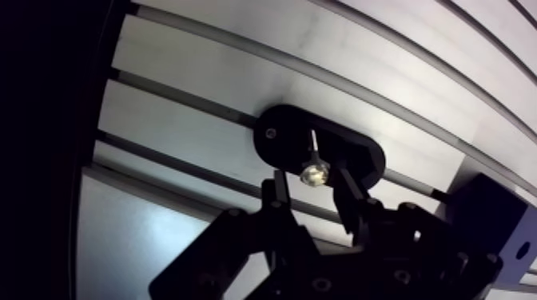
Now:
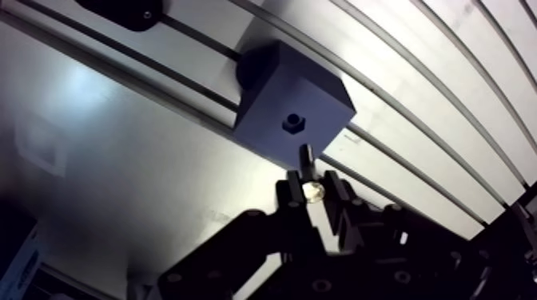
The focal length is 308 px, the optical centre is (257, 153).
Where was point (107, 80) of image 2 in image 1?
hidden
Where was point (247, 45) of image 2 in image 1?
[457, 185]
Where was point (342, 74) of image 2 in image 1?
[516, 188]
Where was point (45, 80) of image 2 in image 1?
hidden
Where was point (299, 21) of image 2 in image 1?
[495, 151]
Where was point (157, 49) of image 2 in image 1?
hidden
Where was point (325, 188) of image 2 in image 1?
on the gripper
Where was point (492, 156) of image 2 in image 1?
out of view
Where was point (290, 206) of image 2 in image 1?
on the gripper
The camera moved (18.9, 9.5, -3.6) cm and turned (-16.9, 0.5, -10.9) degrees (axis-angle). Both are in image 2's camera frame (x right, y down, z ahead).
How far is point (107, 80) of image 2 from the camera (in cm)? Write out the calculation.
Match in image 1: hidden, so can't triangulate
Estimated depth ≈ 29.3 cm
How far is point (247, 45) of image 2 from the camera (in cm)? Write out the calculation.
Match in image 1: (457, 185)
Lens distortion: too large to triangulate
Estimated depth ≈ 27.9 cm
